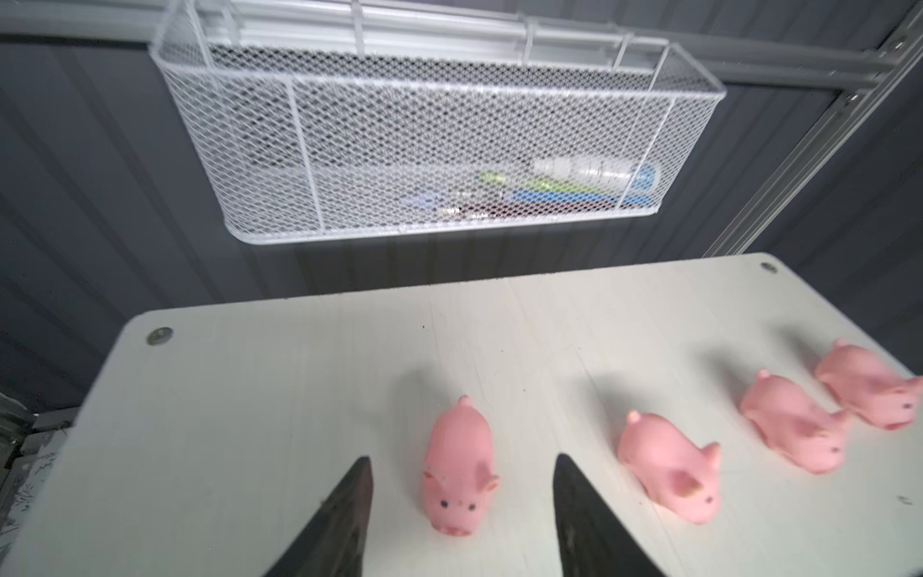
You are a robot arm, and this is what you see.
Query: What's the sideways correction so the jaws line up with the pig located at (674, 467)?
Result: It comes to 9.7 cm right.
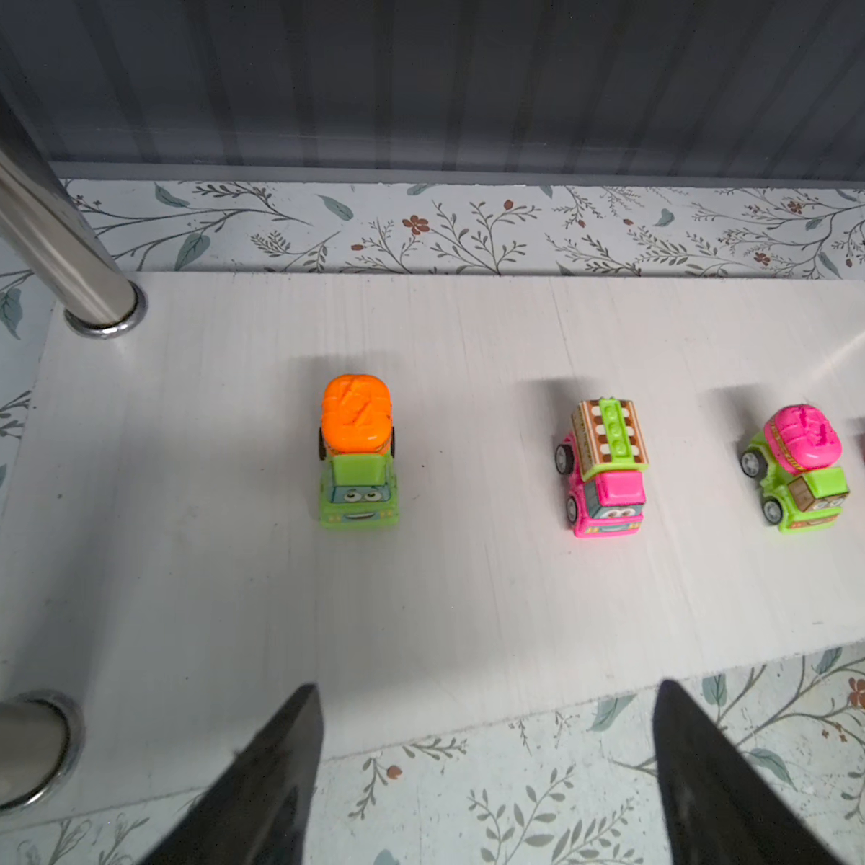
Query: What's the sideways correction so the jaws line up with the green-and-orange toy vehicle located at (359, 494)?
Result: It comes to 4.5 cm left.
